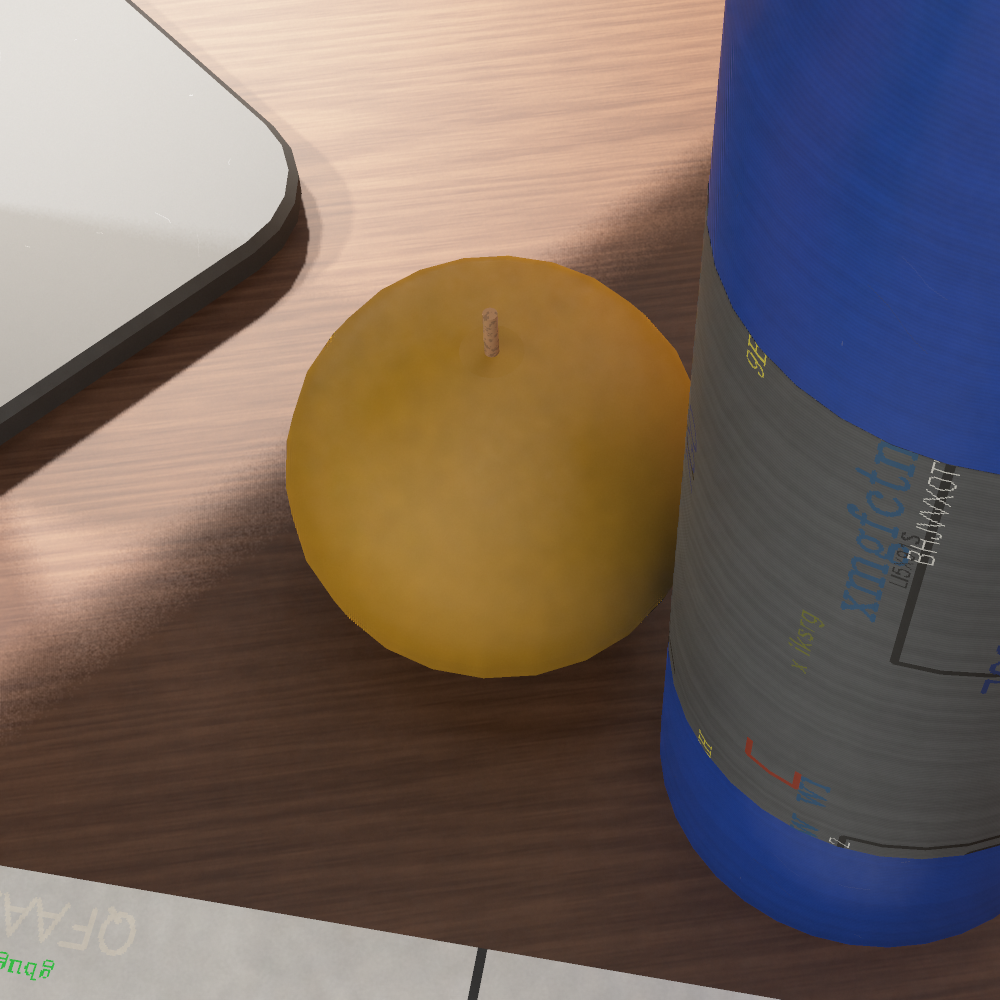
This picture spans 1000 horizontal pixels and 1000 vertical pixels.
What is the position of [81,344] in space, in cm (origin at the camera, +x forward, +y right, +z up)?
(41.8, -8.6, 3.2)

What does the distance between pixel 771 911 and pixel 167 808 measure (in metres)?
0.111

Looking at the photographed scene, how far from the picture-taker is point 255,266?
1.430ft

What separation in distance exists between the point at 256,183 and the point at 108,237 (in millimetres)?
34

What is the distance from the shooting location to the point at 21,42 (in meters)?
0.465

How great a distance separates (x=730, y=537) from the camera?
0.277 metres

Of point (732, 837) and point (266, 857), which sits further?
point (266, 857)

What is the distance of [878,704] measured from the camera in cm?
28.1

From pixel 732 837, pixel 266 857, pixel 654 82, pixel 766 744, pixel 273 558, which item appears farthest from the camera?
pixel 654 82

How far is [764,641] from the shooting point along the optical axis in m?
0.287

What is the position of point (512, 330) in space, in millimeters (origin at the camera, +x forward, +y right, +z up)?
(342, 2, 28)

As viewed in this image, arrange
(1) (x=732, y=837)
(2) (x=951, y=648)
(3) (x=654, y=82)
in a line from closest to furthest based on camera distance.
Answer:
(2) (x=951, y=648) → (1) (x=732, y=837) → (3) (x=654, y=82)

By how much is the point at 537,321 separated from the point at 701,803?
0.285 ft

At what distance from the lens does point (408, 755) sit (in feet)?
1.239

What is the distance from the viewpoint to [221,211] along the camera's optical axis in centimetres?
43.6

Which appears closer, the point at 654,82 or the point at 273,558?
the point at 273,558

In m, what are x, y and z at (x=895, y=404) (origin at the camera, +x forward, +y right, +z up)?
(0.226, 0.044, 0.011)

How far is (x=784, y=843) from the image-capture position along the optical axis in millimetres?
332

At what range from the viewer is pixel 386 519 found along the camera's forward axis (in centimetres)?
33.7

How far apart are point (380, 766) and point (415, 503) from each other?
65 mm

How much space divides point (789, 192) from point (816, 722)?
10.3 centimetres

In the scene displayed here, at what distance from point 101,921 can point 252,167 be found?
16.9 centimetres
